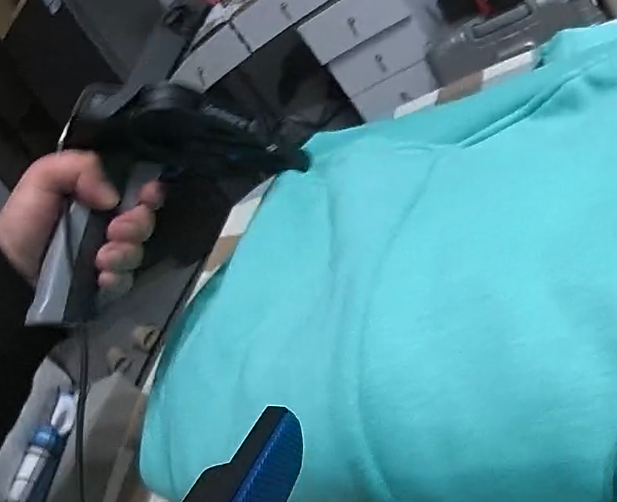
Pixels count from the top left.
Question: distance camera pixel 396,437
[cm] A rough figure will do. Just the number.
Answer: 15

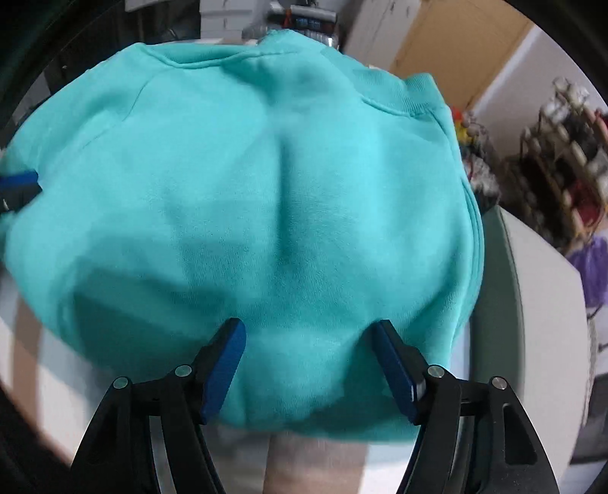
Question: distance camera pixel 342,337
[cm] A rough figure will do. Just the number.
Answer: 10

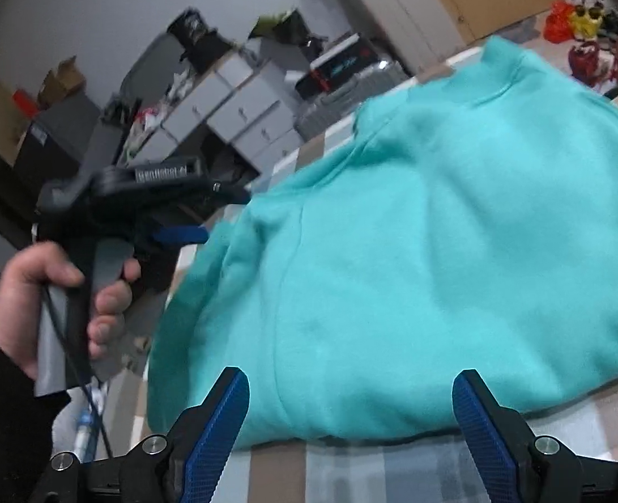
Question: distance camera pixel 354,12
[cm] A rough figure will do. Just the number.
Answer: 149

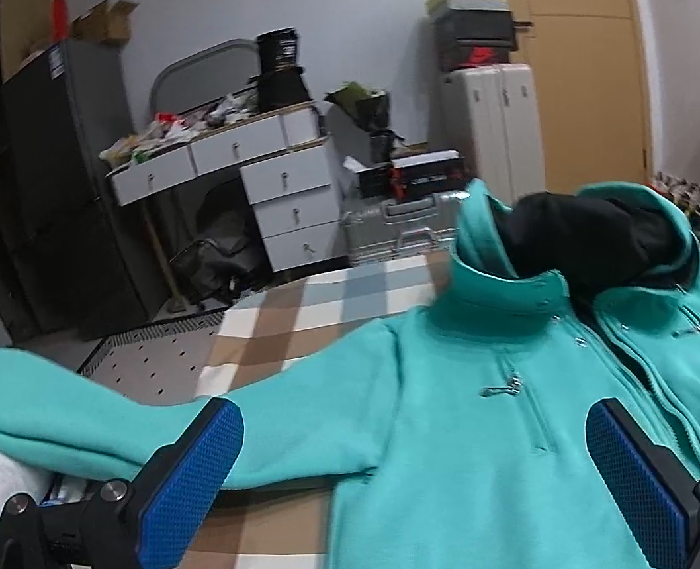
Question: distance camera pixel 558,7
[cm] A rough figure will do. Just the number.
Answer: 142

